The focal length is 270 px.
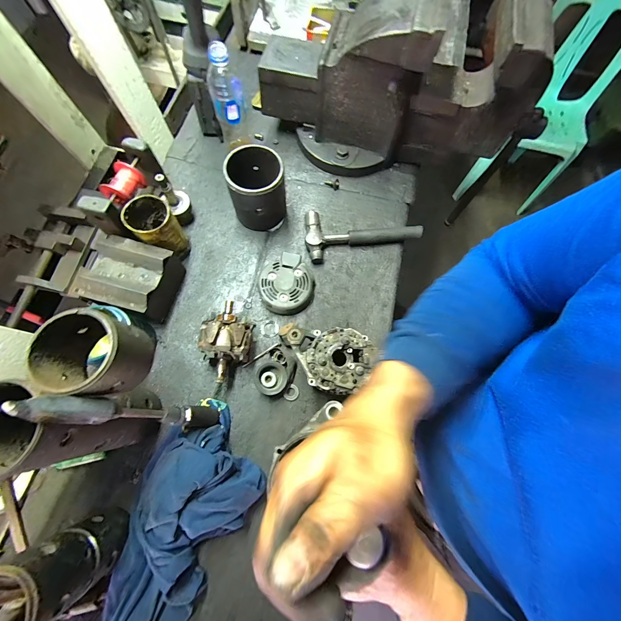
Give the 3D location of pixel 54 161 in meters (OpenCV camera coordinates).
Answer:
(-1.425, -0.830, 1.505)

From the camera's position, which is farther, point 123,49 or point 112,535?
point 123,49

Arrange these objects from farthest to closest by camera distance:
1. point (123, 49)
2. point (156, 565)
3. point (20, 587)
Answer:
point (123, 49), point (156, 565), point (20, 587)

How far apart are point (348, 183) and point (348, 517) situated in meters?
0.635

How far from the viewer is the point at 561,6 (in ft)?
3.573

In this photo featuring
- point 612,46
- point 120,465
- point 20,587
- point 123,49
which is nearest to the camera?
point 20,587

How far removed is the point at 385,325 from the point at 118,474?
529 millimetres

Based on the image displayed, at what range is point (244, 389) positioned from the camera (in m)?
0.493

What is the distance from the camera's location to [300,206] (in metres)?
0.612

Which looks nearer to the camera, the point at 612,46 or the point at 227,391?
the point at 227,391

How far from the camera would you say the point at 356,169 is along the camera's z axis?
2.027 feet

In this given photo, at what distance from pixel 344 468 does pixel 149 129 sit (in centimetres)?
91.5

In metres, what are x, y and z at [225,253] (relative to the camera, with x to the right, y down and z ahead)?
(-0.177, -0.120, 0.566)

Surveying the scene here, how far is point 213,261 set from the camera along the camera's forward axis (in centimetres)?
56.0

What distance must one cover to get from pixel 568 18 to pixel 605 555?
190.7cm

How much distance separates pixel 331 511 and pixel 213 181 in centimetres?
67.3

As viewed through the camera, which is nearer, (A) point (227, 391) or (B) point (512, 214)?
(A) point (227, 391)

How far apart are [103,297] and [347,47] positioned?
58.0cm

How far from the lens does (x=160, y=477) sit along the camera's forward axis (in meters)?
0.380

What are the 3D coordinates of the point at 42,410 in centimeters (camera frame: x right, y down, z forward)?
(-23.8, 8.9, 24.0)

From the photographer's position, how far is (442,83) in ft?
1.684

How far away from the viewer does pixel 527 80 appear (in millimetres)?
412

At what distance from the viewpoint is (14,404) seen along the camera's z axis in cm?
22.8
